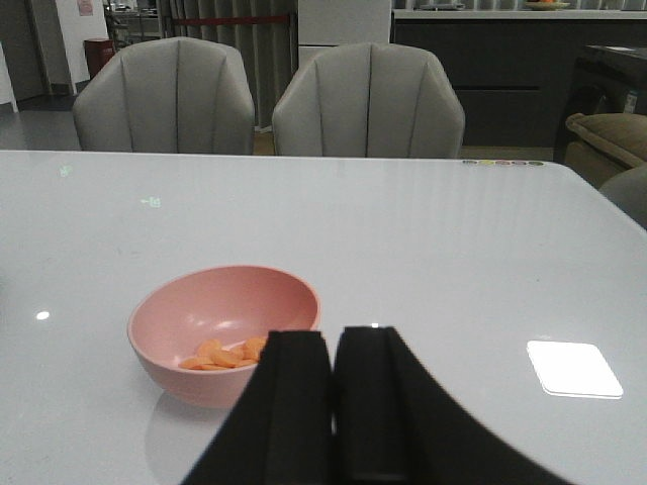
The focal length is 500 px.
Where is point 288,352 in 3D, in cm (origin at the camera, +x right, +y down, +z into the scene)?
(-0.7, 2.5, 10.3)

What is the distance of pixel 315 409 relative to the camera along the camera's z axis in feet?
0.281

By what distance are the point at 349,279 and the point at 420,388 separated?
0.426 m

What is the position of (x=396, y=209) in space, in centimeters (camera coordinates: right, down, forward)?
(10.4, -2.9, 68.1)

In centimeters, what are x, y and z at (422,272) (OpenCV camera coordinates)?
(10.7, 4.4, 52.7)

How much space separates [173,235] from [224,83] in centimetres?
79.7

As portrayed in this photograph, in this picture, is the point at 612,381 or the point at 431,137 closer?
the point at 612,381

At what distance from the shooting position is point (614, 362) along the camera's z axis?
39.8cm

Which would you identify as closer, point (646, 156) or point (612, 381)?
point (612, 381)

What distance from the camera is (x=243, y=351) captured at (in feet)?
1.270

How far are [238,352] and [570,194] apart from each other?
568 mm

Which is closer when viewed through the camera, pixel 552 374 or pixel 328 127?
pixel 552 374

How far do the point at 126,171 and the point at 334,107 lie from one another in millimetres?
619

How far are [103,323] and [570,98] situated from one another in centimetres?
201.2

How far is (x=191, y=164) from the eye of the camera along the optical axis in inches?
34.02

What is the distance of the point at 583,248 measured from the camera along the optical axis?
57.9cm

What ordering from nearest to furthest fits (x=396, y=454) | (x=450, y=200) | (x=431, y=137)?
(x=396, y=454)
(x=450, y=200)
(x=431, y=137)

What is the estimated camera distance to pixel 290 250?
1.879 feet

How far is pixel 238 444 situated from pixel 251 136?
48.68 inches

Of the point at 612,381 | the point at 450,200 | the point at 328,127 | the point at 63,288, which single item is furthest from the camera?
the point at 328,127

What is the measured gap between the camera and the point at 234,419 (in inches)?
3.23

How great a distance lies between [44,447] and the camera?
1.055 feet

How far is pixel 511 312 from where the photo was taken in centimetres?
45.9
